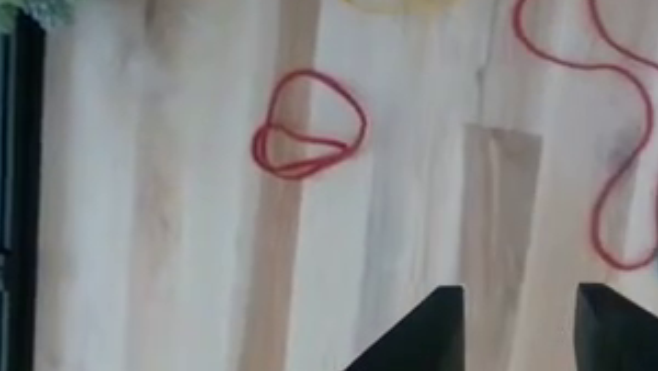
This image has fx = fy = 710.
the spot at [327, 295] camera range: 39 centimeters.
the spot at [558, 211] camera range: 30 centimeters.
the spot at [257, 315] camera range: 42 centimeters.
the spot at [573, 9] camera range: 29 centimeters.
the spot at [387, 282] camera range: 36 centimeters.
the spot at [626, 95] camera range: 28 centimeters.
